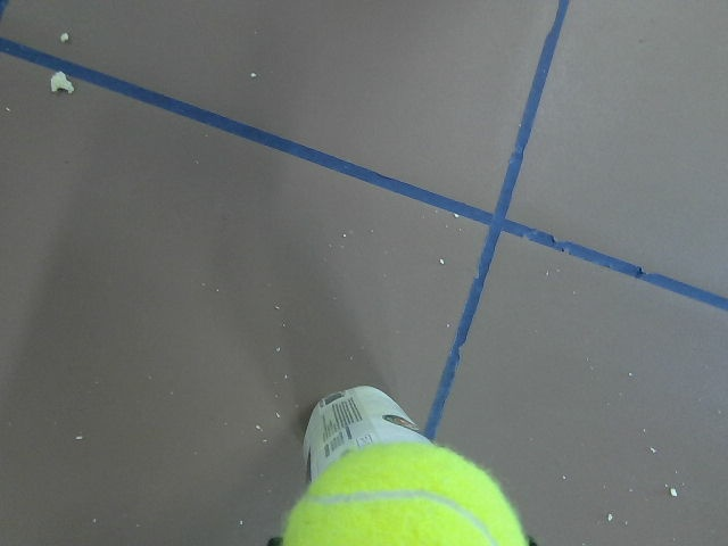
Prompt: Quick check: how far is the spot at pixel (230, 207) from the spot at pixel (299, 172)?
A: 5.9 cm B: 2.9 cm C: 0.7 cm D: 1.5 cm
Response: A

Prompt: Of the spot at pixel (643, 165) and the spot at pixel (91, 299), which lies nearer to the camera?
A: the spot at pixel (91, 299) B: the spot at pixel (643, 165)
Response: A

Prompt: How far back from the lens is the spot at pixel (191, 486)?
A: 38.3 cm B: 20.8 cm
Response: A

